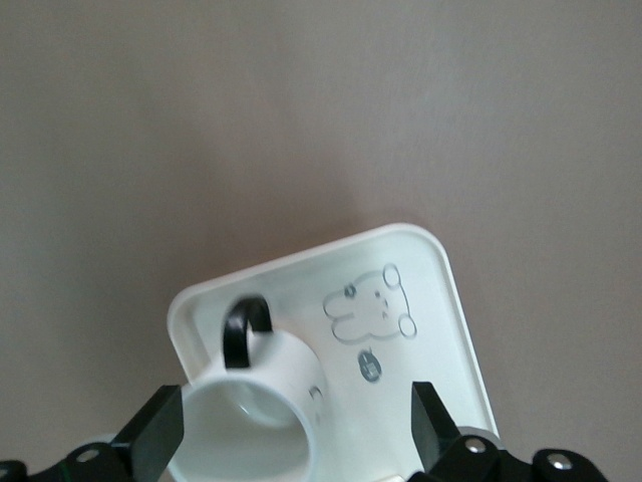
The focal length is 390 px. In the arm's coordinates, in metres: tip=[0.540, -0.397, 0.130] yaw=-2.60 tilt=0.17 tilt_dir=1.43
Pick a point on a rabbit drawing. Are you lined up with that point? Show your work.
Rabbit drawing: pixel (371, 306)
Where the gripper would land: (329, 289)
Offset right in the picture ≈ 0.032 m
Offset up in the picture ≈ -0.013 m
Picture right, in the arm's axes = (cos(yaw), sin(yaw)) = (cos(-2.60), sin(-2.60)) = (-0.857, -0.516)
Picture up, in the arm's axes = (-sin(yaw), cos(yaw)) = (0.516, -0.857)
Move = offset right · picture right + offset up · picture up = 0.032 · (-0.857, -0.516) + (-0.013) · (0.516, -0.857) = (-0.034, -0.005) m
Target = tip + move = (0.540, -0.397) + (-0.034, -0.005) = (0.506, -0.402) m
Distance to move = √((-0.034)² + (-0.005)²) = 0.034 m
Lined up (within 0.02 m)? 0.034 ≥ 0.02, so no
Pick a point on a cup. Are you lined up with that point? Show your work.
Cup: pixel (252, 433)
Where the gripper would land: (329, 289)
Offset right in the picture ≈ -0.057 m
Offset up in the picture ≈ -0.104 m
Picture right, in the arm's axes = (cos(yaw), sin(yaw)) = (cos(-2.60), sin(-2.60)) = (-0.857, -0.516)
Picture up, in the arm's axes = (-sin(yaw), cos(yaw)) = (0.516, -0.857)
Move = offset right · picture right + offset up · picture up = -0.057 · (-0.857, -0.516) + (-0.104) · (0.516, -0.857) = (-0.005, 0.119) m
Target = tip + move = (0.540, -0.397) + (-0.005, 0.119) = (0.535, -0.278) m
Distance to move = √((-0.005)² + 0.119²) = 0.119 m
Lined up (within 0.02 m)? 0.119 ≥ 0.02, so no
